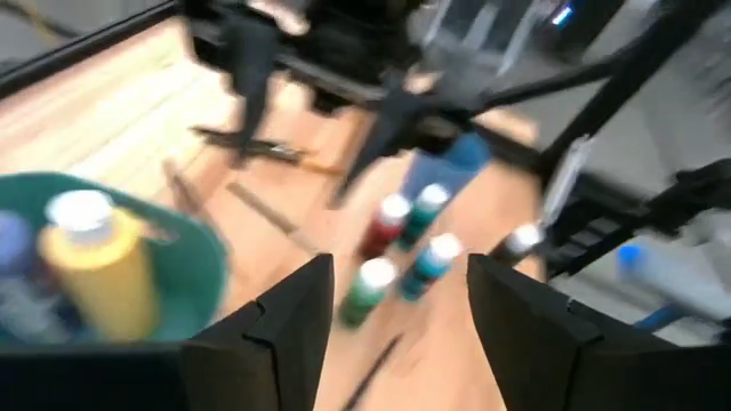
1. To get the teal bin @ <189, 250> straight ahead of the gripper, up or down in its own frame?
Down.
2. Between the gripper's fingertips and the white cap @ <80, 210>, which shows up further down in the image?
The gripper's fingertips.
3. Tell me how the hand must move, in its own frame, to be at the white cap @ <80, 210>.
18.5cm to the left, then 2.1cm down, then 11.0cm forward.
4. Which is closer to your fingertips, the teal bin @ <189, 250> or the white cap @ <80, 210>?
The white cap.
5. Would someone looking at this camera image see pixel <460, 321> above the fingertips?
No.
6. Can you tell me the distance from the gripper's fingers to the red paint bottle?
28.4cm.
